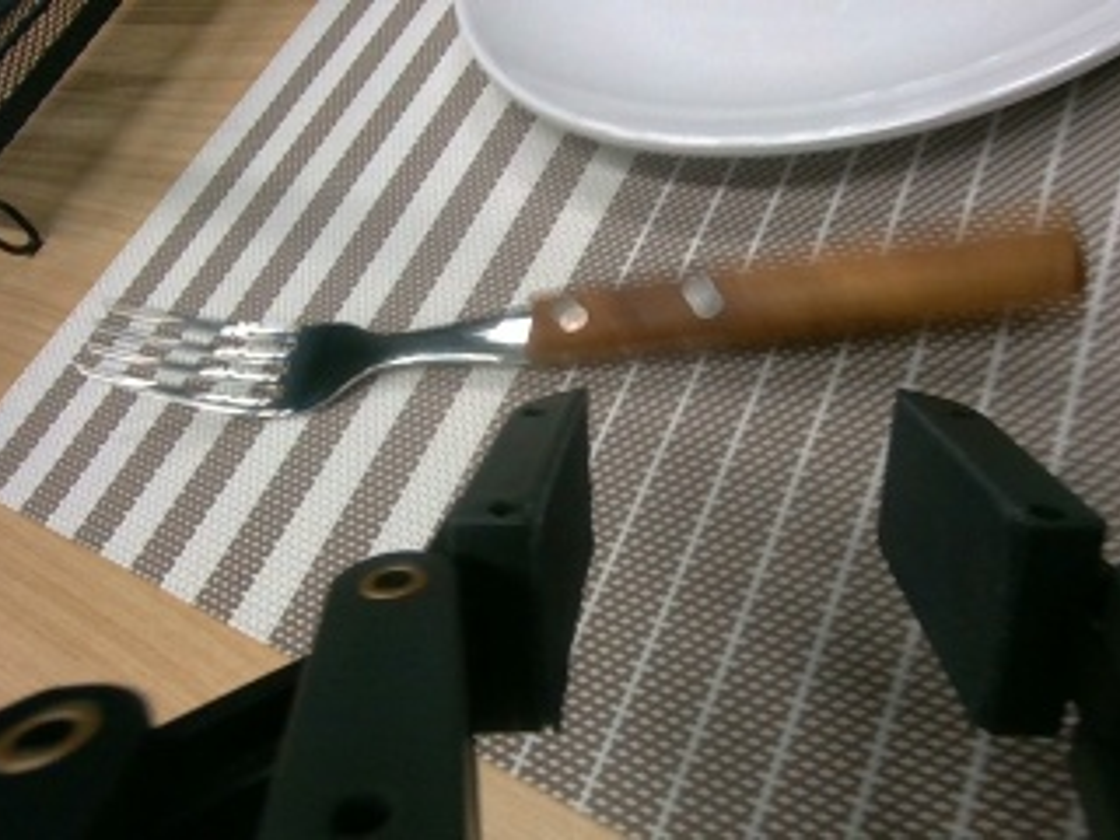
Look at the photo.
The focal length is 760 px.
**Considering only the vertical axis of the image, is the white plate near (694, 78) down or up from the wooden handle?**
up

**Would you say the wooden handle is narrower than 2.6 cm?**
yes

